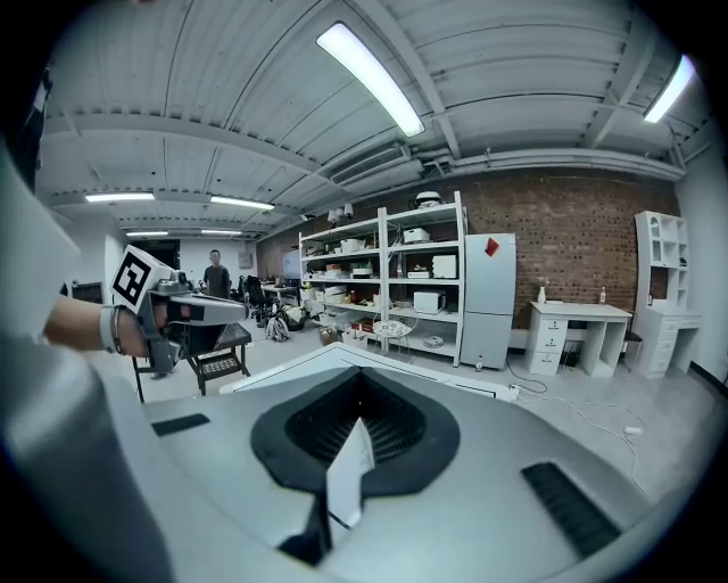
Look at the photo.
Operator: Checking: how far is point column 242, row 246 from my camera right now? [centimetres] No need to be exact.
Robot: About 542 centimetres.
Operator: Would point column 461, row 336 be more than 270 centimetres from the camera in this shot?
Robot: No
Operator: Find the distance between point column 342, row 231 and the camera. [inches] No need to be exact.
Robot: That's 112 inches.
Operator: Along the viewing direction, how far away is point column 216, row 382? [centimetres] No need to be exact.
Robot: It's 147 centimetres away.
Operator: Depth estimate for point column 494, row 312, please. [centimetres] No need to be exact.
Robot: I'd estimate 156 centimetres.
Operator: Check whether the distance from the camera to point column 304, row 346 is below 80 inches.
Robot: No
